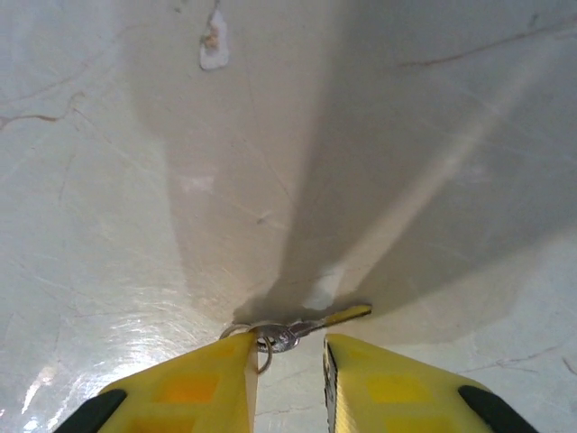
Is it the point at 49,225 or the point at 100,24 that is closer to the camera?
the point at 100,24

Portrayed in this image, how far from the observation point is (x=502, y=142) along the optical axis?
64mm

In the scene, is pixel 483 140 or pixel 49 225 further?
pixel 49 225

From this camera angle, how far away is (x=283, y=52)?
0.060 m

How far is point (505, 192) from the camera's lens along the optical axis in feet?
0.225

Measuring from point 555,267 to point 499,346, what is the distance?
0.027 metres

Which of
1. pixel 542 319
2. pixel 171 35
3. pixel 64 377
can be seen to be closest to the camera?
pixel 171 35

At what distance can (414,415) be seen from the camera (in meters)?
0.057

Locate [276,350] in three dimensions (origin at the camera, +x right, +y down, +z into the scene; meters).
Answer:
(-0.002, 0.038, 0.101)

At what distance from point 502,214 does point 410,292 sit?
0.088ft

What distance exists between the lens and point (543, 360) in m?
0.091

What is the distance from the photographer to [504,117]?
0.061 meters

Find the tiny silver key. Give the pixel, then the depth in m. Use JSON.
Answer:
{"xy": [297, 334], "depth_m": 0.096}

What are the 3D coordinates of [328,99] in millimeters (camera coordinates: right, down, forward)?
(8, -21, 63)

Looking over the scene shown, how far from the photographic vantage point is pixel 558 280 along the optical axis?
7.8 cm

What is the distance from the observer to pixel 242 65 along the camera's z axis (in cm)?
6.2

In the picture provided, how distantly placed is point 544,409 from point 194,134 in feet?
0.396

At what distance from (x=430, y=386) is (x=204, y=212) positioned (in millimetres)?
57
